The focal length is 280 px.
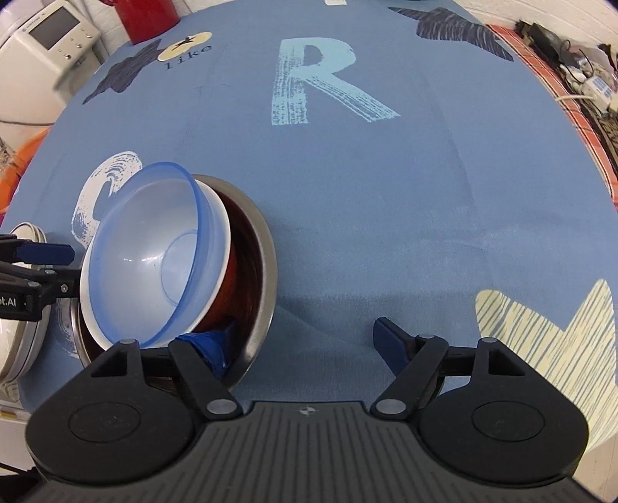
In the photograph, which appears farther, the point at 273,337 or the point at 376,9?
the point at 376,9

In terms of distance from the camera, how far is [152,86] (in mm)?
328

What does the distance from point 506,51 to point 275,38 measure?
36.2cm

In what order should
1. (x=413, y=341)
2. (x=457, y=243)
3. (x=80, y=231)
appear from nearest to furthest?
1. (x=413, y=341)
2. (x=457, y=243)
3. (x=80, y=231)

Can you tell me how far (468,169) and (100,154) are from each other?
404 millimetres

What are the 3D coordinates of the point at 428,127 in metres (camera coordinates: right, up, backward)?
(0.105, 0.110, -0.222)

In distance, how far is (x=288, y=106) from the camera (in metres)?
0.252

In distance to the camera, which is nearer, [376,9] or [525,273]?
[525,273]

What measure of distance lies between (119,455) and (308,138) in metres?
0.240

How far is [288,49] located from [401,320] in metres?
0.349

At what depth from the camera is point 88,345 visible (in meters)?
0.124

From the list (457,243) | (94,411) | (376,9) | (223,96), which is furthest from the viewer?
(376,9)

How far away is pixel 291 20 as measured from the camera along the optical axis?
366 millimetres

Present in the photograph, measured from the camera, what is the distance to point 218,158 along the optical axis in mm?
235

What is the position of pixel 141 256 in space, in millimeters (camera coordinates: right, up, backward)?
(-101, -3, -154)

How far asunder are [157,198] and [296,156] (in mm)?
119

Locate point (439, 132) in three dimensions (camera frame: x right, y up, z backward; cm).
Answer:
(11.4, 10.5, -21.9)

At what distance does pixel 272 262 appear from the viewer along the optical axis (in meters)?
0.125

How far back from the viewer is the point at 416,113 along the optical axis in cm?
23.2

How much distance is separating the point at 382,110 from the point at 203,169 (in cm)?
16.9

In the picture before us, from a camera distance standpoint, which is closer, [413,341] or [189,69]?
[413,341]

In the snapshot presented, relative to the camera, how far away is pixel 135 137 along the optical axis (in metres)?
0.275

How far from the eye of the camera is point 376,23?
1.089 ft
